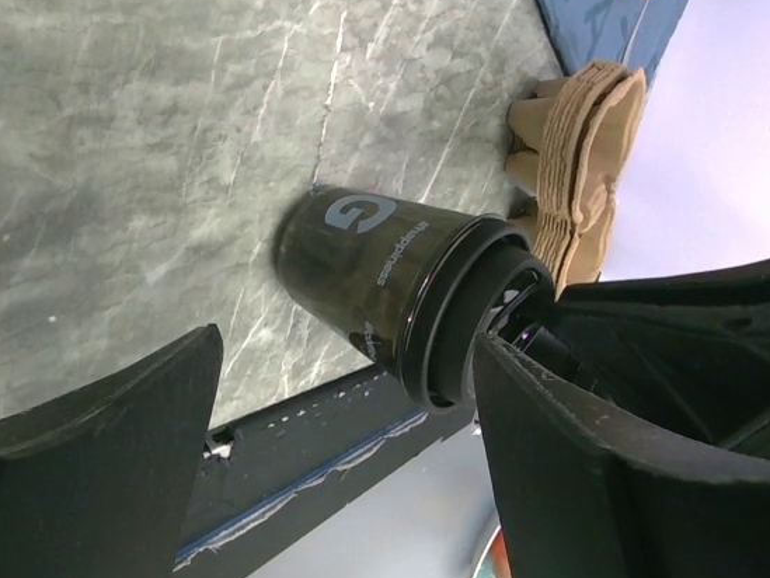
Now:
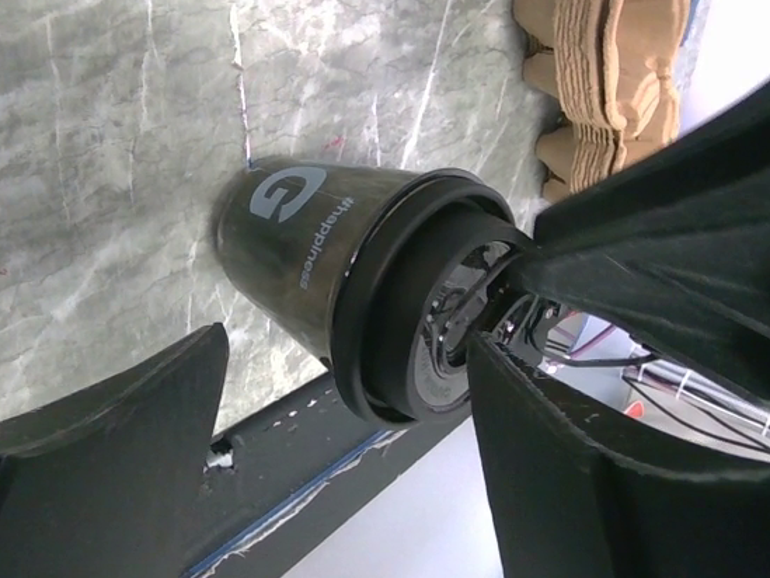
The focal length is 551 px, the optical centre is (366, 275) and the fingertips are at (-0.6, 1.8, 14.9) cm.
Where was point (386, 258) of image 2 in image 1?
[464, 267]
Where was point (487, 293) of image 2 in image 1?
[510, 315]
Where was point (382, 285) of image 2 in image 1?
[452, 289]
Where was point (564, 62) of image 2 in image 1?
[546, 162]
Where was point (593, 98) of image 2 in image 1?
[564, 194]
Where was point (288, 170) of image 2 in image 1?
[356, 196]
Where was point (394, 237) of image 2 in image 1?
[471, 253]
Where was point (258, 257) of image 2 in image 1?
[324, 261]
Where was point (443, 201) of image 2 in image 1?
[501, 234]
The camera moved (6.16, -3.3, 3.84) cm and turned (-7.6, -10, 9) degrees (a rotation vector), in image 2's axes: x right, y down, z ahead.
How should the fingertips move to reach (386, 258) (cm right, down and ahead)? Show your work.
In image 1: (464, 267)
Lens distortion: small
Corrected for the turn = (464, 267) rotated by (7.6, 10, -9) degrees = (561, 167)
Parallax in x = 561 - 386 = 175 px
Pixels from centre = 561 - 366 = 195 px
Depth = (focal length × move right - pixels from centre × move ahead) / parallax = (551 × 6.16 - 195 × 3.84) / 175 = (3394.16 - 748.8) / 175 = 2645.36 / 175 = 15.1 cm
Right of the camera = (x - centre x) × depth / focal length = (386 - 366) × 15.1 / 551 = 0.5 cm
Down from the camera = (y - centre y) × depth / focal length = (258 - 275) × 15.1 / 551 = -0.5 cm
Offset = (right, down, depth) - fingertips = (0.5, -0.5, 15.1) - (-0.6, 1.8, 14.9) = (1.1, -2.3, 0.2) cm
Between the fingers? no
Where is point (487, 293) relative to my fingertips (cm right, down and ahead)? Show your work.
In image 1: (510, 315)
Lens distortion: small
Corrected for the turn = (510, 315) rotated by (7.6, 10, -9) degrees = (618, 210)
Parallax in x = 618 - 487 = 131 px
Pixels from centre = 618 - 366 = 252 px
Depth = (focal length × move right - pixels from centre × move ahead) / parallax = (551 × 6.16 - 252 × 3.84) / 131 = (3394.16 - 967.68) / 131 = 2426.48 / 131 = 18.5 cm
Right of the camera = (x - centre x) × depth / focal length = (487 - 366) × 18.5 / 551 = 4.1 cm
Down from the camera = (y - centre y) × depth / focal length = (293 - 275) × 18.5 / 551 = 0.6 cm
Offset = (right, down, depth) - fingertips = (4.1, 0.6, 18.5) - (-0.6, 1.8, 14.9) = (4.7, -1.2, 3.6) cm
Between the fingers? no
